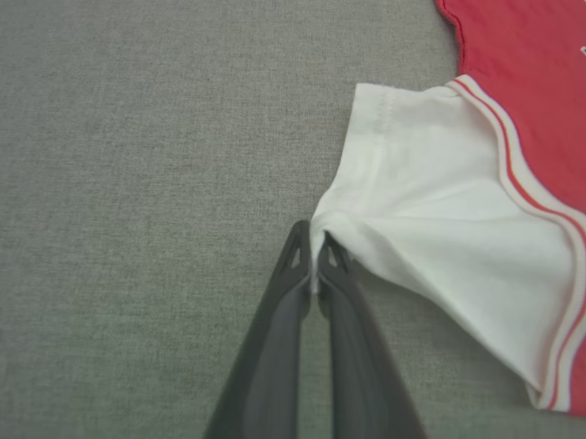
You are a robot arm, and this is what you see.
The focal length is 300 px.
Operator: Is the point at 452,392 farther from the camera than the point at 249,111, or is it the other way around? Tell me briefly.
Robot: The point at 249,111, by depth.
Operator: What's farther from the viewpoint: the point at 444,22 or the point at 189,313? Tell me briefly.
Robot: Probably the point at 444,22.
Operator: I'd like to know how much farther the point at 248,208 is than the point at 284,361 from where the camera is. Tell me briefly.
Robot: My estimate is 7.2 cm.
Operator: What is the direct line distance between the point at 444,22 and the point at 189,313? Tell me briefly.
Robot: Around 22.7 cm.
Operator: Give the depth of the point at 536,314 relative to the camera. Tell me briefly.
Robot: It's roughly 11.1 cm from the lens.
Operator: Straight-line distance, the point at 249,111 to the point at 536,314? Tell me briefly.
Robot: roughly 15.6 cm
Operator: How far is the point at 284,361 located from the point at 452,392? Tell me briefly.
Robot: Close to 8.6 cm.
